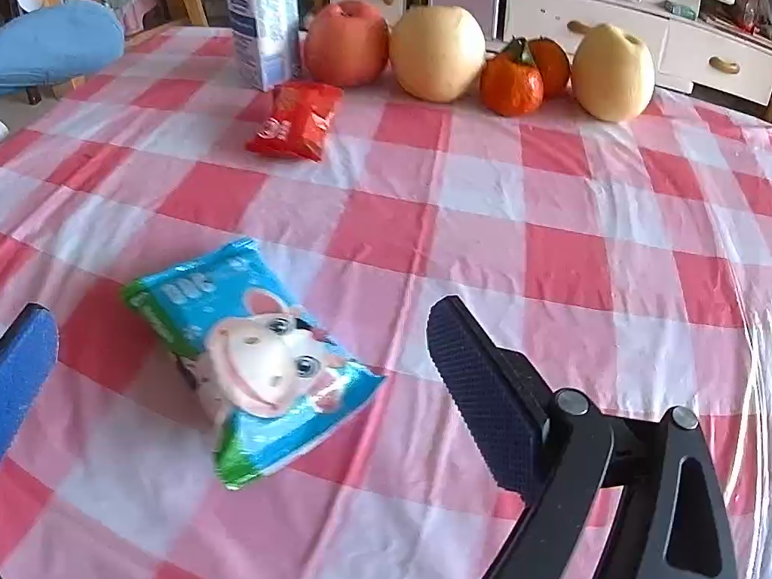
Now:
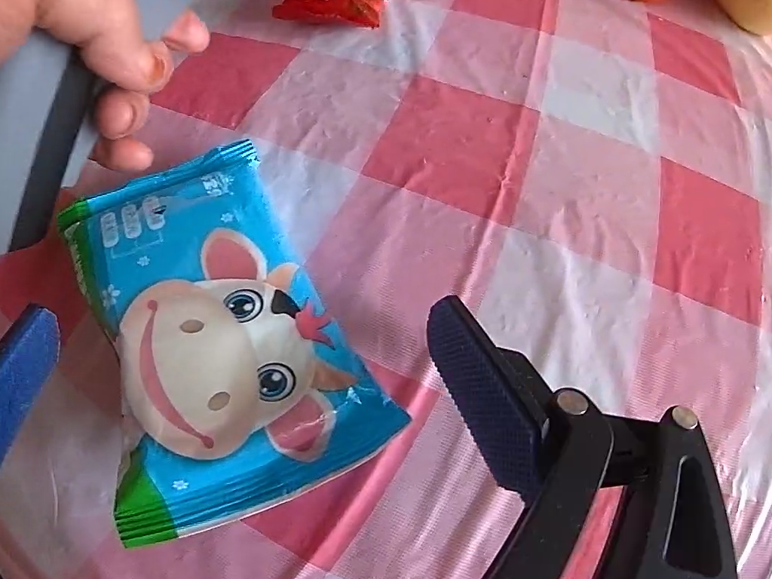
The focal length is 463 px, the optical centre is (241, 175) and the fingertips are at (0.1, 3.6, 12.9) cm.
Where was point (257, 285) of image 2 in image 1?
[284, 315]
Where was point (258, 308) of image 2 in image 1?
[288, 327]
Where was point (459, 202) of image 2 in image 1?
[390, 266]
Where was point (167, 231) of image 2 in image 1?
[218, 292]
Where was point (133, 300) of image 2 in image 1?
[209, 331]
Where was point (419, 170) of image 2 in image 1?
[362, 250]
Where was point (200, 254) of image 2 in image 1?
[244, 302]
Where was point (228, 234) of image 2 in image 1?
[258, 290]
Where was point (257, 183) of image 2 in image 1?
[263, 263]
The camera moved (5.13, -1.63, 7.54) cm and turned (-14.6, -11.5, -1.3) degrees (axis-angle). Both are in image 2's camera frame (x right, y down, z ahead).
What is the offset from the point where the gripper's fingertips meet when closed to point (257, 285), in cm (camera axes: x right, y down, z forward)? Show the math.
Match in image 1: (284, 315)
Lens distortion: small
Corrected for the turn = (284, 315) rotated by (14.6, 11.5, 1.3) degrees = (375, 198)
Disparity in x = 375 - 257 = 118 px
Pixels from centre = 375 - 241 = 134 px
Depth = (focal length * move right - pixels from centre * move ahead) / disparity = (463 * 5.13 - 134 * 7.54) / 118 = (2375.19 - 1010.36) / 118 = 1364.83 / 118 = 11.6 cm
Right of the camera = (x - centre x) * depth / focal length = (257 - 241) * 11.6 / 463 = 0.4 cm
Down from the camera = (y - centre y) * depth / focal length = (285 - 175) * 11.6 / 463 = 2.8 cm
Offset = (right, down, depth) - fingertips = (0.4, 2.8, 11.6) - (0.1, 3.6, 12.9) = (0.3, -0.8, -1.3) cm
If I closed now, would that point be between the fingertips? maybe
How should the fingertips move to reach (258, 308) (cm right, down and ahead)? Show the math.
Match in image 1: (288, 327)
Lens distortion: small
Corrected for the turn = (288, 327) rotated by (14.6, 11.5, 1.3) degrees = (379, 209)
Disparity in x = 379 - 258 = 121 px
Pixels from centre = 379 - 241 = 138 px
Depth = (focal length * move right - pixels from centre * move ahead) / disparity = (463 * 5.13 - 138 * 7.54) / 121 = (2375.19 - 1040.52) / 121 = 1334.67 / 121 = 11.0 cm
Right of the camera = (x - centre x) * depth / focal length = (258 - 241) * 11.0 / 463 = 0.4 cm
Down from the camera = (y - centre y) * depth / focal length = (308 - 175) * 11.0 / 463 = 3.2 cm
Offset = (right, down, depth) - fingertips = (0.4, 3.2, 11.0) - (0.1, 3.6, 12.9) = (0.3, -0.4, -1.9) cm
If I closed now, would that point be between the fingertips? yes
